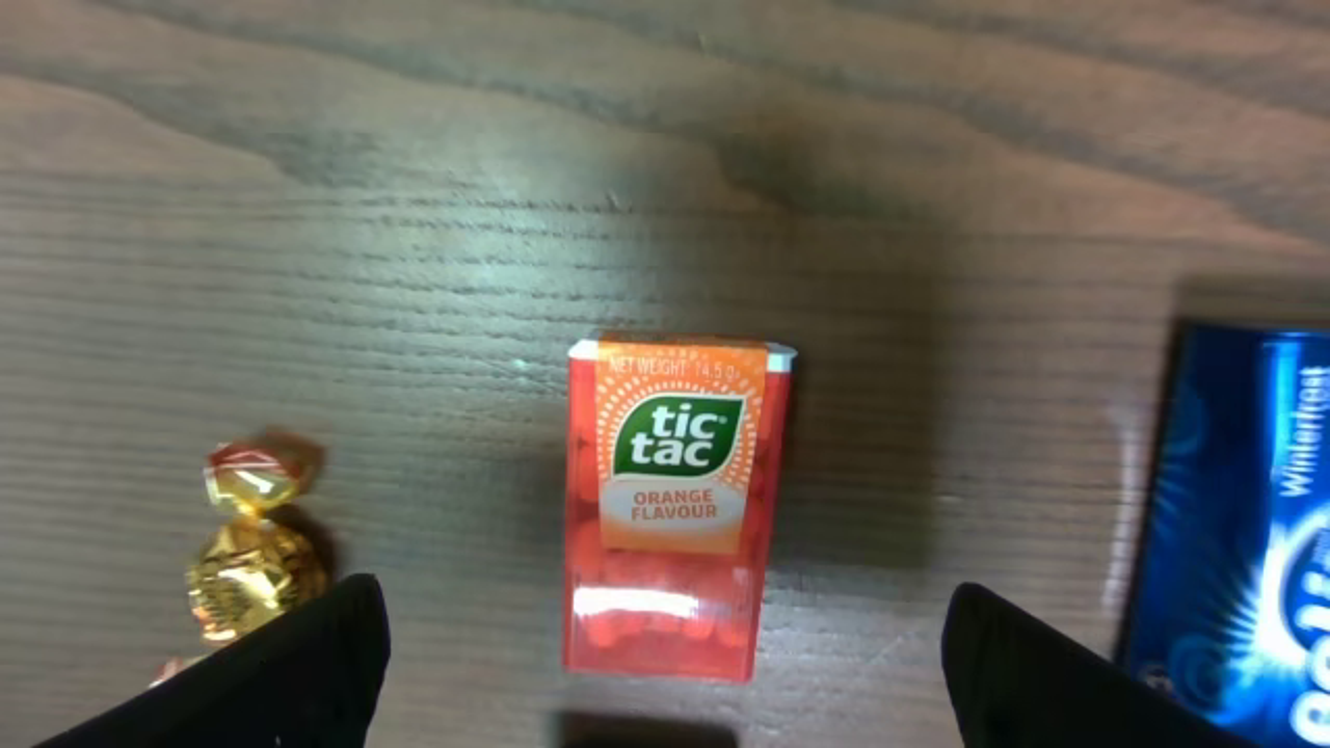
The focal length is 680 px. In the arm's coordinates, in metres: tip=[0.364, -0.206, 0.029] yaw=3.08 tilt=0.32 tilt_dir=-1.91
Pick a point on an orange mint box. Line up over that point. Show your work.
Orange mint box: pixel (676, 510)
Going straight down, the gripper lands at: (648, 550)
Gap right in the image ~ 0.004 m
Gap up in the image ~ 0.008 m
Image right, in the arm's axes = (cos(yaw), sin(yaw)) = (cos(3.08), sin(3.08)) = (-0.998, 0.062)
Image up, in the arm's axes = (-sin(yaw), cos(yaw)) = (-0.062, -0.998)
Move = gap right * image right + gap up * image up = 0.004 * (-0.998, 0.062) + 0.008 * (-0.062, -0.998) = (-0.004, -0.008) m
Goal = tip + move = (0.364, -0.206) + (-0.004, -0.008) = (0.360, -0.214) m
Length of the move = sqrt((-0.004)**2 + (-0.008)**2) = 0.009 m
Lined up before moving (within 0.02 m)? 0.009 < 0.02, so yes
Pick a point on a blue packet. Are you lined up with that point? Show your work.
Blue packet: pixel (1247, 518)
Going straight down, the gripper lands at: (648, 550)
Gap right in the image ~ 0.098 m
Gap up in the image ~ 0.011 m
Image right, in the arm's axes = (cos(yaw), sin(yaw)) = (cos(3.08), sin(3.08)) = (-0.998, 0.062)
Image up, in the arm's axes = (-sin(yaw), cos(yaw)) = (-0.062, -0.998)
Move = gap right * image right + gap up * image up = 0.098 * (-0.998, 0.062) + 0.011 * (-0.062, -0.998) = (-0.098, -0.005) m
Goal = tip + move = (0.364, -0.206) + (-0.098, -0.005) = (0.266, -0.211) m
Length of the move = sqrt((-0.098)**2 + (-0.005)**2) = 0.098 m
Lined up (within 0.02 m)? 0.098 >= 0.02, so no
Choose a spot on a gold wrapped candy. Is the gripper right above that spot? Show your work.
Gold wrapped candy: pixel (256, 545)
Going straight down, the gripper lands at: (648, 550)
Gap right in the image ~ -0.073 m
Gap up in the image ~ -0.001 m
Image right, in the arm's axes = (cos(yaw), sin(yaw)) = (cos(3.08), sin(3.08)) = (-0.998, 0.062)
Image up, in the arm's axes = (-sin(yaw), cos(yaw)) = (-0.062, -0.998)
Move = gap right * image right + gap up * image up = -0.073 * (-0.998, 0.062) + (-0.001) * (-0.062, -0.998) = (0.073, -0.004) m
Goal = tip + move = (0.364, -0.206) + (0.073, -0.004) = (0.437, -0.210) m
Length of the move = sqrt(0.073**2 + (-0.004)**2) = 0.073 m
Lined up (within 0.02 m)? 0.073 >= 0.02, so no
